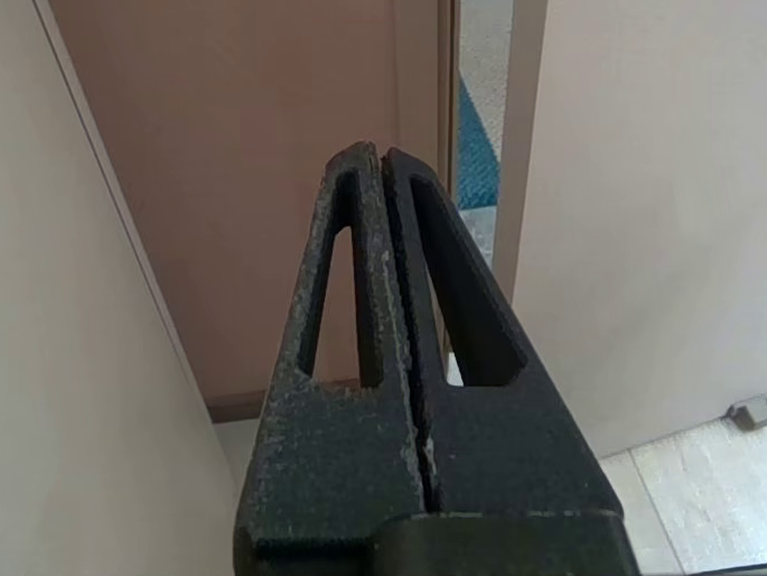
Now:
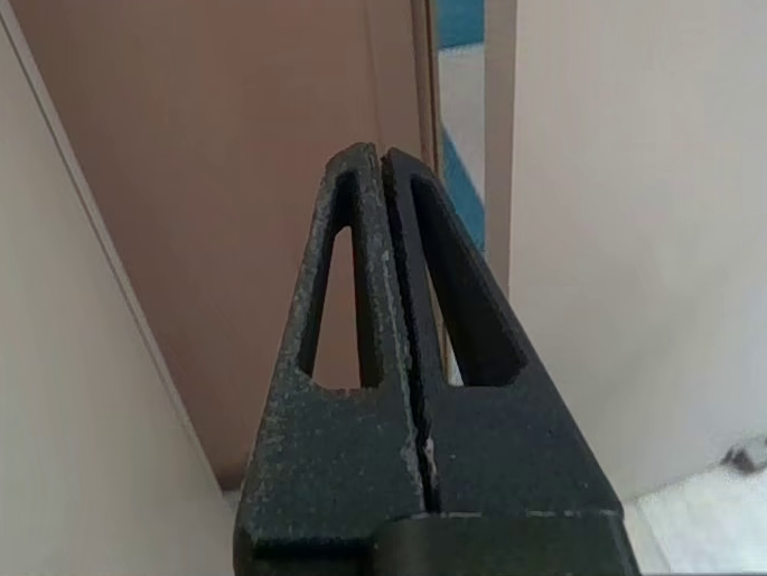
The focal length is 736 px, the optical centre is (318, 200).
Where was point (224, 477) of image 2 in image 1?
[216, 408]
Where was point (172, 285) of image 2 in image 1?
[169, 213]
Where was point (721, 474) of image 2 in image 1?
[720, 430]
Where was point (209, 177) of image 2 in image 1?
[211, 101]
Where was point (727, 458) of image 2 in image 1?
[727, 415]
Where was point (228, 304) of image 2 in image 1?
[226, 236]
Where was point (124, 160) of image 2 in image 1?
[123, 78]
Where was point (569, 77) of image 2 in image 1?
out of view
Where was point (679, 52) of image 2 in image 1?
out of view
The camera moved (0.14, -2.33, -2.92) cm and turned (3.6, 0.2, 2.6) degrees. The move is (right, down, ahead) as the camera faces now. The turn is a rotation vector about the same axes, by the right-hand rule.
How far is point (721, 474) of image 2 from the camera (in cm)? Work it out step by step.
Same point in image 1: (720, 430)
Lens distortion: small
Without the rotation = (720, 430) rotated by (-3.6, -0.2, -2.6) degrees = (736, 462)
Shift in x = 736 - 721 = 15 px
Pixels from centre = 736 - 318 = 418 px
Depth = (focal length * move right - pixels from centre * move ahead) / shift = (736 * 0.14 - 418 * (-2.92)) / 15 = (103.04 - (-1220.56)) / 15 = 1323.6 / 15 = 88.2 cm
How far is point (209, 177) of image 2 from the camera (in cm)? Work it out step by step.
Same point in image 1: (211, 101)
Lens distortion: small
Without the rotation = (211, 101) rotated by (-3.6, -0.2, -2.6) degrees = (206, 153)
Shift in y = 153 - 177 = -24 px
Pixels from centre = 153 - 200 = -47 px
Depth = (focal length * move down - pixels from centre * move ahead) / shift = (736 * (-2.33) - (-47) * (-2.92)) / (-24) = (-1714.88 - 137.24) / (-24) = -1852.12 / (-24) = 77.2 cm
